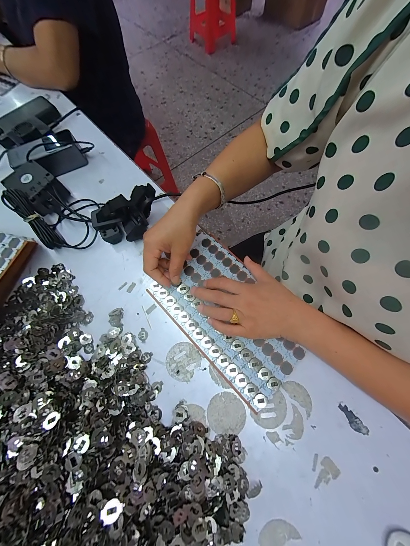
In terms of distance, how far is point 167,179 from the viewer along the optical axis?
3.830 feet

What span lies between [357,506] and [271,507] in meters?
0.11

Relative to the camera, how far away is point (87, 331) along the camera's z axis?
31.5 centimetres

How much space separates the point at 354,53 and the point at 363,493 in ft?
1.62

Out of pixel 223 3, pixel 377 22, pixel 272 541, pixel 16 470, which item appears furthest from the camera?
pixel 223 3

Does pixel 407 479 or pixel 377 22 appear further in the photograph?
pixel 407 479

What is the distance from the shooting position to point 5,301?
1.103ft

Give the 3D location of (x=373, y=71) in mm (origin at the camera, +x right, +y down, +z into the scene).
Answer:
(155, -185, 176)

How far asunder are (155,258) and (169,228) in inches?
1.95

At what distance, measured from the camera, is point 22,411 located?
23.7 centimetres

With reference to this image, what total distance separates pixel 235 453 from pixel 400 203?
1.104 feet

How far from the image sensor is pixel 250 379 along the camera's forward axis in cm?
28.4

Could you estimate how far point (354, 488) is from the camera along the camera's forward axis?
24.4 cm

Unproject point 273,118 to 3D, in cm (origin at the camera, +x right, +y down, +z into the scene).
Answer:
(10.4, -23.3, 29.0)

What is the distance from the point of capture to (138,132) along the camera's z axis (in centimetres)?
86.9

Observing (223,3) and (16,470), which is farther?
(223,3)

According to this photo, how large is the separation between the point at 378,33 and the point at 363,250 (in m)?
0.18

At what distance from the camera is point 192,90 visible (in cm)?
170.7

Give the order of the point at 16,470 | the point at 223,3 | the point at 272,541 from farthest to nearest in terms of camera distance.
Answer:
the point at 223,3
the point at 272,541
the point at 16,470

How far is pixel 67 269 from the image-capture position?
0.35 meters

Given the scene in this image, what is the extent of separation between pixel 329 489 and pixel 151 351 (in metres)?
0.29

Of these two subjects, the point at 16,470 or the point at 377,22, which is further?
the point at 16,470

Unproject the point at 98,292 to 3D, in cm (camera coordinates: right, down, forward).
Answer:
(-18.8, 3.5, 33.8)
